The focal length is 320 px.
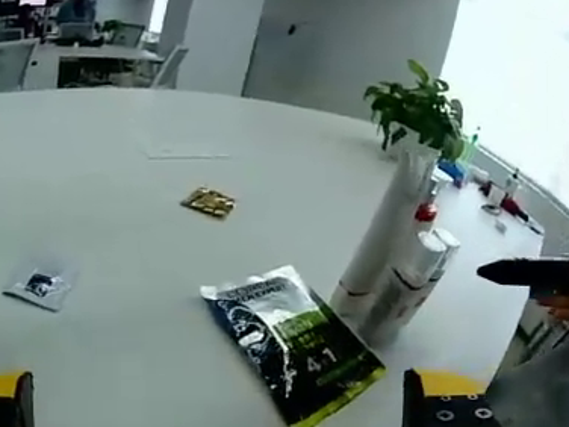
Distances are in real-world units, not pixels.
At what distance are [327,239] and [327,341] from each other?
0.621 feet

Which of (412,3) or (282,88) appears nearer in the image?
(412,3)

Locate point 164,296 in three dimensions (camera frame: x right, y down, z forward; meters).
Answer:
(-0.108, 0.076, 0.271)

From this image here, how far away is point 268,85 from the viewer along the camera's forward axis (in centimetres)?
361.6

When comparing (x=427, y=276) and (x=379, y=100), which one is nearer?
(x=427, y=276)

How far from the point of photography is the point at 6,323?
17.5cm

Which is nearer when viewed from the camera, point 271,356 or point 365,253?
point 271,356

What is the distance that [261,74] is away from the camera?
366.5cm

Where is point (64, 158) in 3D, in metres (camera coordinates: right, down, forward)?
(-0.348, -0.096, 0.422)

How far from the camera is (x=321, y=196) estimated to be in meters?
0.583

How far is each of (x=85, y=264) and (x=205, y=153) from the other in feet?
1.203

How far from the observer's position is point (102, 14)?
436.2 cm

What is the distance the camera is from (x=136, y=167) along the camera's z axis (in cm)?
46.7

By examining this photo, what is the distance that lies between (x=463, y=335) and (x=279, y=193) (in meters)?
0.364

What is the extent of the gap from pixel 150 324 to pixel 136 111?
0.649 meters

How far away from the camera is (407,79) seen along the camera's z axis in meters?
2.466

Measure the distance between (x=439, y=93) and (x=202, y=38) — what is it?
235.8 centimetres

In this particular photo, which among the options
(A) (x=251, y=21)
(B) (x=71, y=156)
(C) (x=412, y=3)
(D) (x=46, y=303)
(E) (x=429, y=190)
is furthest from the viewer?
(A) (x=251, y=21)

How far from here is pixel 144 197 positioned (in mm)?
398

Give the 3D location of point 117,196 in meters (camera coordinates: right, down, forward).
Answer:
(-0.219, -0.025, 0.382)

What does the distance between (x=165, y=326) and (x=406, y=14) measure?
3068 mm

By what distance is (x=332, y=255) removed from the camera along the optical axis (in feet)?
1.390

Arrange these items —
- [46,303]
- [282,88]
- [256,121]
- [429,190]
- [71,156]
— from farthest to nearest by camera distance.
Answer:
[282,88]
[256,121]
[71,156]
[429,190]
[46,303]
